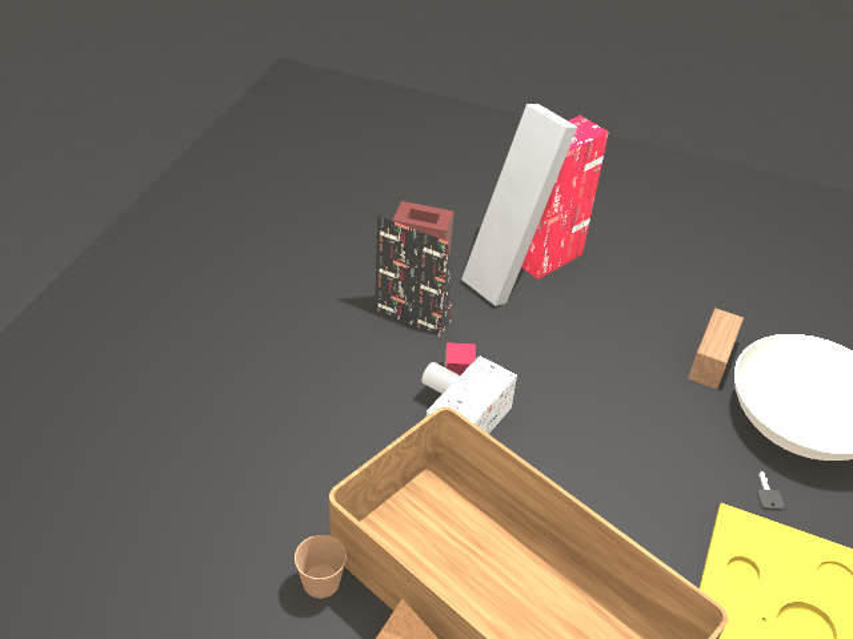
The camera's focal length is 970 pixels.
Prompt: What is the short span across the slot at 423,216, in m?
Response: 0.021

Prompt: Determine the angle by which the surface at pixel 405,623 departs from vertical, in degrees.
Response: 37

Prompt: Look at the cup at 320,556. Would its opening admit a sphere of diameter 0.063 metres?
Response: nope

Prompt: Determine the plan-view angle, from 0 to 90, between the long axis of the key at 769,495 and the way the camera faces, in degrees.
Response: 3

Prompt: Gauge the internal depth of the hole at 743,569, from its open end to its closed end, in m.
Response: 0.007

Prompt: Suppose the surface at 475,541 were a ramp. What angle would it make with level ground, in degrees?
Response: 0

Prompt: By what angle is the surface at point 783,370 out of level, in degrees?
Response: 40

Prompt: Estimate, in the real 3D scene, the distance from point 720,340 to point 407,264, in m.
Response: 0.368

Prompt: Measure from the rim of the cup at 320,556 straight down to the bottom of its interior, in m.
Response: 0.039

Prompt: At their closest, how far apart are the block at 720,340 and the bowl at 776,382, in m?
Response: 0.010

